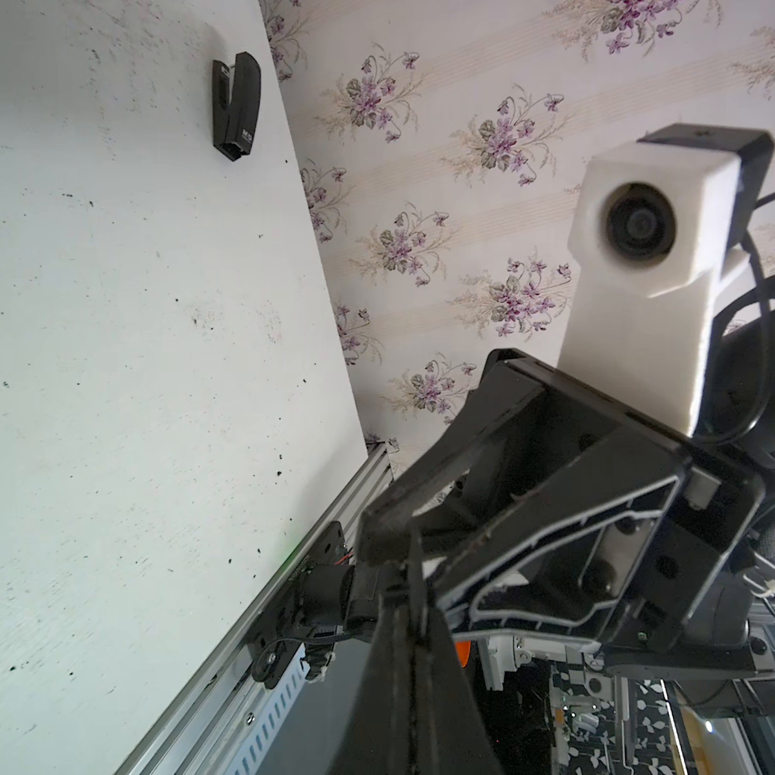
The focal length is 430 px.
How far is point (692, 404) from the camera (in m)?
0.133
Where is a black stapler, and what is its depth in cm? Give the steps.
Location: (237, 108)
Edge pixels: (212, 106), (259, 106)
Size in the image = 259 - 212 = 47 px
Actual size: about 5.2 cm
Depth = focal length * actual size / size in the image = 430 * 5.2 / 47 = 47.6 cm
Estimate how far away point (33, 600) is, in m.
0.277
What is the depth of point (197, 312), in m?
0.433
